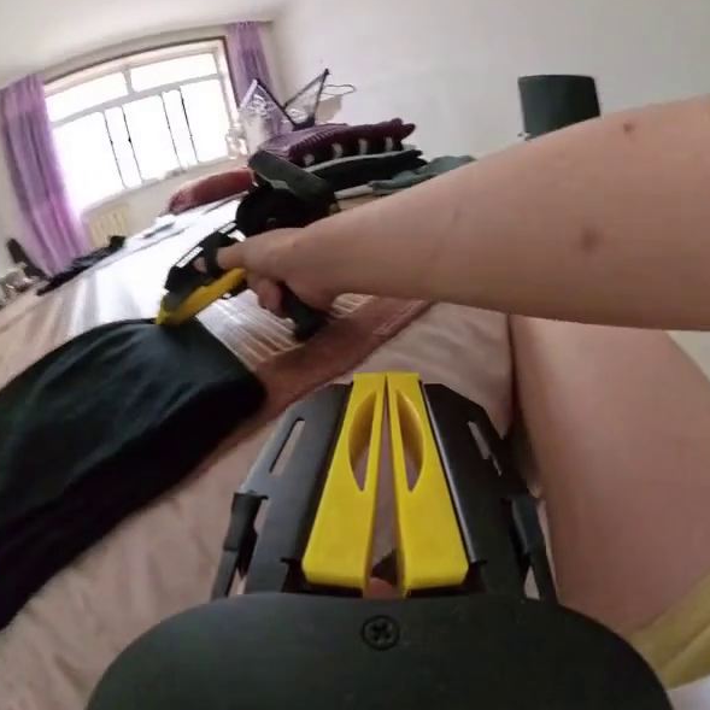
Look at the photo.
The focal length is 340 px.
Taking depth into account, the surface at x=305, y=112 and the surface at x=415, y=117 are 51.1 inches apart.
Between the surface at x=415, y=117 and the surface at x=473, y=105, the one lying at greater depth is the surface at x=415, y=117.
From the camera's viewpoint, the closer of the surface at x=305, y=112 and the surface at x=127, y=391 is the surface at x=127, y=391.
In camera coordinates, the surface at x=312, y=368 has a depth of 14.1 inches.
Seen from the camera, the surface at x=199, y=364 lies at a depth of 13.8 inches.
